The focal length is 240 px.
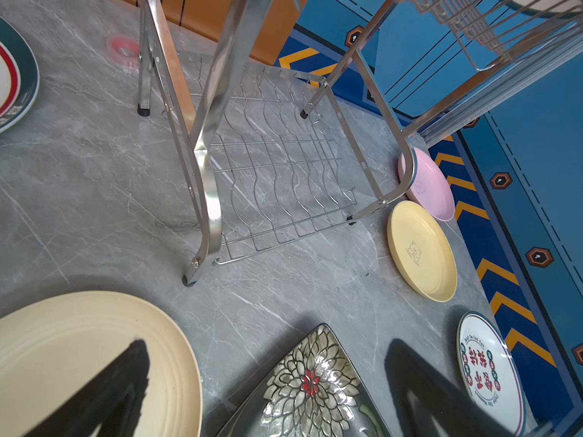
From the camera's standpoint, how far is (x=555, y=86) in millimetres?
647

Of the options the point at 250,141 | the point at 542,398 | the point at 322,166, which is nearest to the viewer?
the point at 250,141

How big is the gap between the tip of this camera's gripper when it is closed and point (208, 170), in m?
0.125

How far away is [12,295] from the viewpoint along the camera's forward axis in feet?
0.642

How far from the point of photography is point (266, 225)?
0.368m

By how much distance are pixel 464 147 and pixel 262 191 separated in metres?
0.715

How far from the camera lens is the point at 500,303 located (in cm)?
68.9

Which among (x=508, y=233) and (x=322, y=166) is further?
(x=508, y=233)

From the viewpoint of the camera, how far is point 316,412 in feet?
1.022

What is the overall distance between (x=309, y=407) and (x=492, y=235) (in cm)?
68.0

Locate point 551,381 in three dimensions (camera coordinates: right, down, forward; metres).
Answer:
(0.573, 0.338, 0.609)

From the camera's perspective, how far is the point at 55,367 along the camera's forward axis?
19.7 centimetres

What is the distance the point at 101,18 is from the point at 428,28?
62.2cm

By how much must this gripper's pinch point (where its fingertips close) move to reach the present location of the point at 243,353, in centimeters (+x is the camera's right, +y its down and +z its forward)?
(-4.8, 10.1, 19.5)

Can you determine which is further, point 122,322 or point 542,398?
point 542,398

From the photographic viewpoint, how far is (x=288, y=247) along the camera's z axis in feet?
1.237

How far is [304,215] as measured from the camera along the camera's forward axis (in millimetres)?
418

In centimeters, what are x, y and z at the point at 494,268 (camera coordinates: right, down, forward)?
(53.2, 12.4, 70.6)

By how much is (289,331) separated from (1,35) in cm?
47.0

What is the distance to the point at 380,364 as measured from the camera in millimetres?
397

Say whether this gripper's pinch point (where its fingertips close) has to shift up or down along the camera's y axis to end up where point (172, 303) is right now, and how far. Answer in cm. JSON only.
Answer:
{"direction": "down", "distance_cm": 4.0}

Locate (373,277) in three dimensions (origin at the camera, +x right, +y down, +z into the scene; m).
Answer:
(0.143, 0.099, 0.457)

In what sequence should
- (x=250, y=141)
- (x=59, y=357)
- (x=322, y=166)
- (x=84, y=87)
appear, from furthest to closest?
(x=322, y=166), (x=250, y=141), (x=84, y=87), (x=59, y=357)

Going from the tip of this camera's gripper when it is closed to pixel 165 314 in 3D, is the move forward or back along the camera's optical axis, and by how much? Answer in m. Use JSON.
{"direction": "forward", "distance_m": 0.139}

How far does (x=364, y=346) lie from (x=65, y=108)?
506 millimetres

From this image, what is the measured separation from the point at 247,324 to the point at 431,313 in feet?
1.283

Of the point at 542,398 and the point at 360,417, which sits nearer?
the point at 360,417
